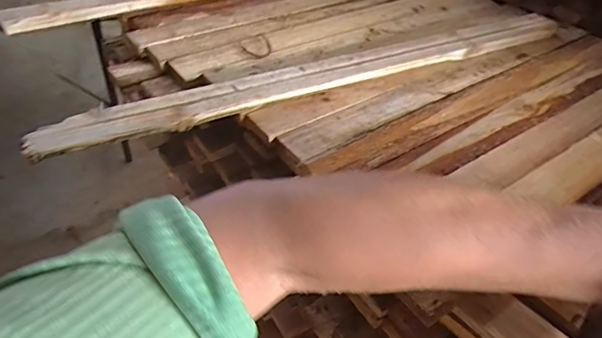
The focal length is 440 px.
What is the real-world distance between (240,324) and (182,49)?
398 mm

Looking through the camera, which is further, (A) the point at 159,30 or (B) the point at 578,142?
(A) the point at 159,30

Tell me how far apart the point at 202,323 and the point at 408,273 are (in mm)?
110

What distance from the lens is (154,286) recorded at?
18.5 cm

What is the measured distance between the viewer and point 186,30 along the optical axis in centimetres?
53.1

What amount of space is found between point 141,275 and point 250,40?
1.272 ft

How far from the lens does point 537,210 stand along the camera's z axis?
0.227 meters

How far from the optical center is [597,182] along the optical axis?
15.19 inches

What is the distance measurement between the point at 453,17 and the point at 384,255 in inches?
20.18

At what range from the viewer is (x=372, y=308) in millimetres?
362

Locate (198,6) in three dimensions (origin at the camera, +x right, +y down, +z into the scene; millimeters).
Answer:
(-140, -222, 602)

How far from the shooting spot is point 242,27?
1.786 feet

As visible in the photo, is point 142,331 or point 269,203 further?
point 269,203

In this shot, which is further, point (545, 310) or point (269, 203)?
point (545, 310)

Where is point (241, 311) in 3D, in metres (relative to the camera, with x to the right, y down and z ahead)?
(-0.025, 0.061, 0.189)

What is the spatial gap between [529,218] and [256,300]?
145 millimetres

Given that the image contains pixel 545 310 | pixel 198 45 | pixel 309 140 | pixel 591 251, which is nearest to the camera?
pixel 591 251

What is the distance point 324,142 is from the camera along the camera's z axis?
1.333 ft

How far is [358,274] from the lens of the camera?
0.231m

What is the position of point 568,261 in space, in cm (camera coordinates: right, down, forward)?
(13.4, 4.6, 22.1)

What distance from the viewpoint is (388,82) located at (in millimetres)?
480

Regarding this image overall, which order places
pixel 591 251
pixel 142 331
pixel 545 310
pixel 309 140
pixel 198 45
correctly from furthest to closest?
pixel 198 45, pixel 309 140, pixel 545 310, pixel 591 251, pixel 142 331

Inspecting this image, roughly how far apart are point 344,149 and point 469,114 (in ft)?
0.480
